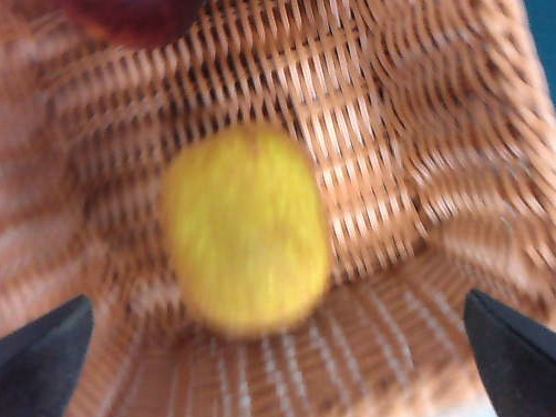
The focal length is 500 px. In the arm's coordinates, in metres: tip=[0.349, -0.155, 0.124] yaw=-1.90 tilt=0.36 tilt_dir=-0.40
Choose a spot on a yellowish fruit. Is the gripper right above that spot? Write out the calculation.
Yellowish fruit: pixel (245, 229)
Where the gripper would land: (280, 274)
Gap right in the picture ≈ -0.011 m
Gap up in the picture ≈ 0.015 m
Picture right, in the arm's axes = (cos(yaw), sin(yaw)) = (cos(-1.90), sin(-1.90)) = (-0.323, -0.946)
Picture up, in the arm's axes = (-sin(yaw), cos(yaw)) = (0.946, -0.323)
Move = gap right × picture right + gap up × picture up = -0.011 × (-0.323, -0.946) + 0.015 × (0.946, -0.323) = (0.018, 0.006) m
Goal = tip + move = (0.349, -0.155) + (0.018, 0.006) = (0.367, -0.149) m
Distance to move = √(0.018² + 0.006²) = 0.019 m
Lined up (within 0.02 m)? 0.019 < 0.02, so yes
